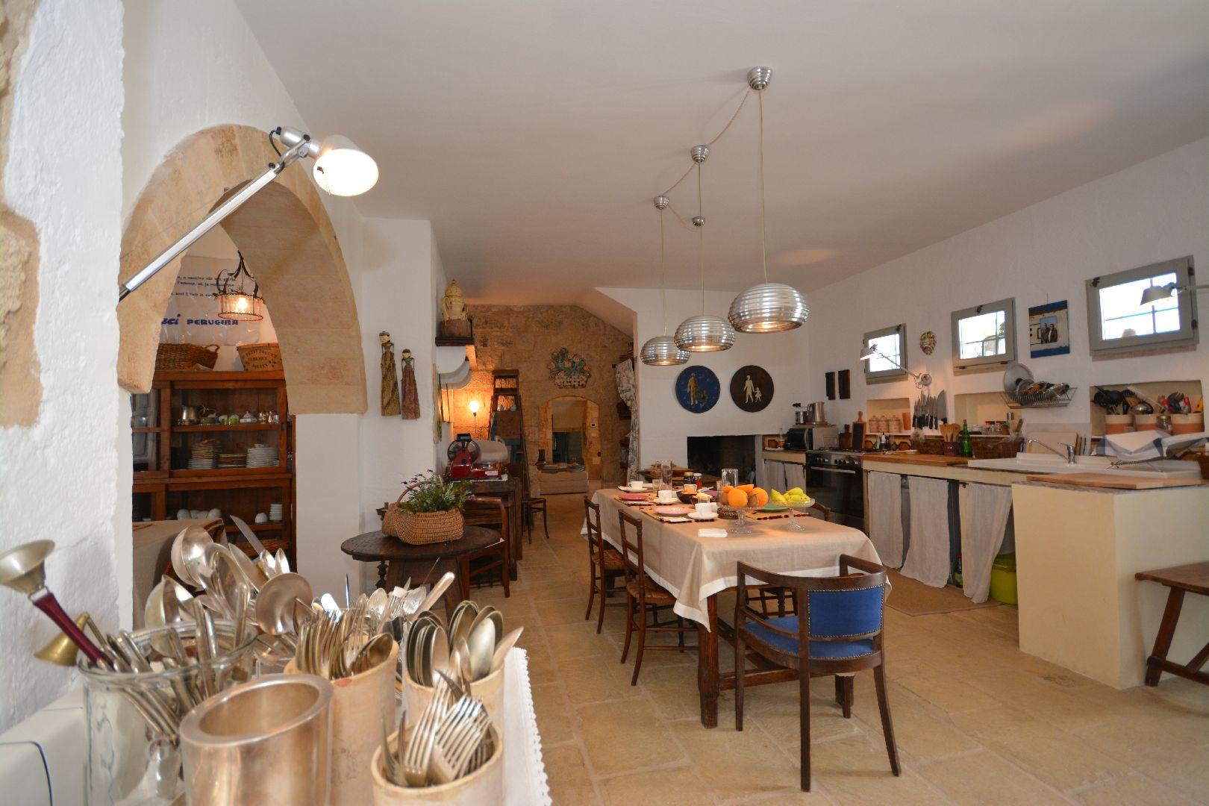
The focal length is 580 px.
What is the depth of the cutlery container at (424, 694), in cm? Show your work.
Endpoints: (401, 698), (503, 698)
Physical size ≈ 12.6 cm
Apparent size = 503 − 401 = 102 px
Depth = focal length × physical size ÷ apparent size = 580 × 12.6 ÷ 102 = 71.6 cm
